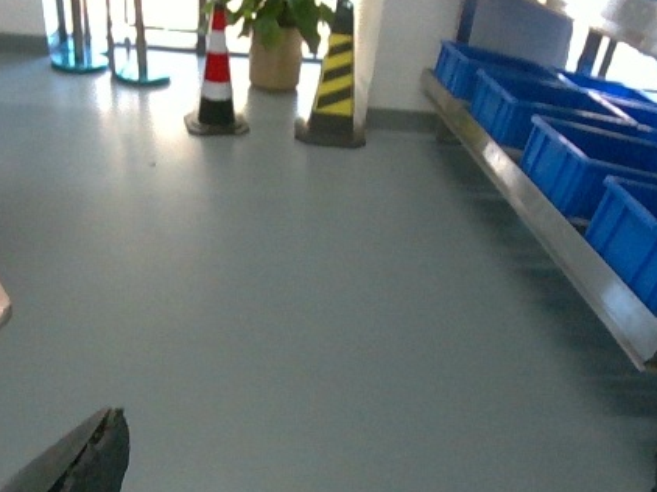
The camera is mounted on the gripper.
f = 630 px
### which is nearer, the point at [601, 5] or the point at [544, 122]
The point at [601, 5].

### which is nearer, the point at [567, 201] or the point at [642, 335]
The point at [642, 335].

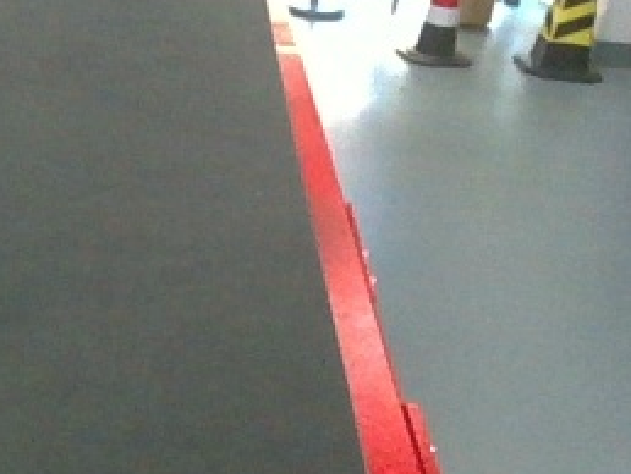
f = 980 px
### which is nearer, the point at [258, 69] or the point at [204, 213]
The point at [204, 213].

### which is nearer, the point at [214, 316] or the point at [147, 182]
The point at [214, 316].

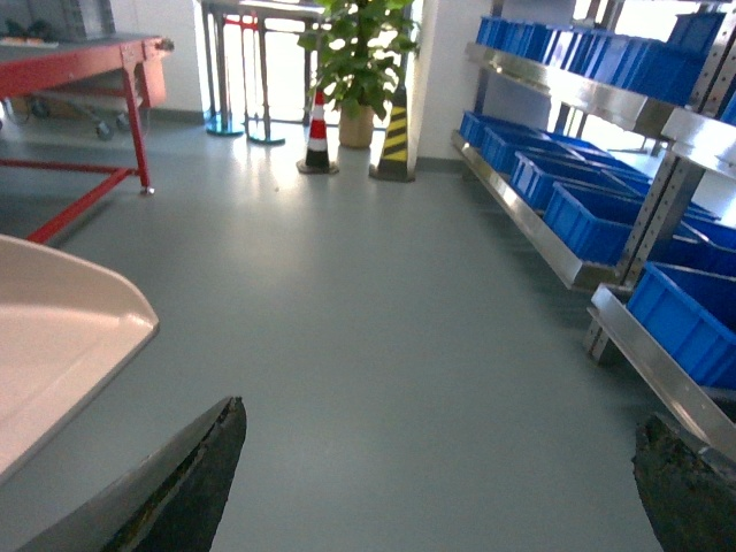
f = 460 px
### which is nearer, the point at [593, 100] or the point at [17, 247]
The point at [17, 247].

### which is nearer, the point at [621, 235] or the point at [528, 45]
The point at [621, 235].

